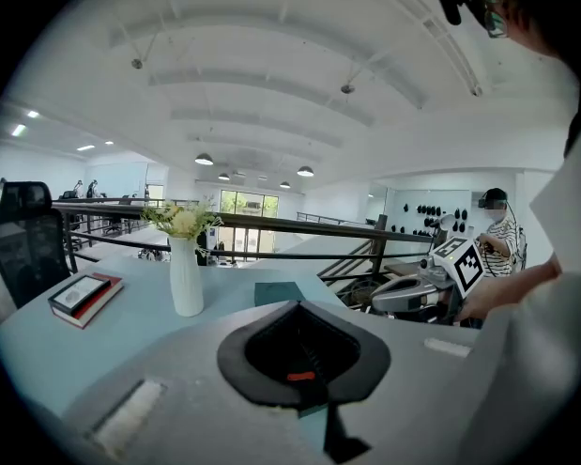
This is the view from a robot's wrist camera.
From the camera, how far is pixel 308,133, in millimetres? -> About 3887 mm.
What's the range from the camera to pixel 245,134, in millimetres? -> Close to 4049 mm.
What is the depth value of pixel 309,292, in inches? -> 23.0 in, roughly.
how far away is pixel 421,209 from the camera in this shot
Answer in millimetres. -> It's 3487 mm away.
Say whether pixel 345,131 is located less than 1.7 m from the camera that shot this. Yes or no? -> No.
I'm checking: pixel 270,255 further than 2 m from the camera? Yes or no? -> No.
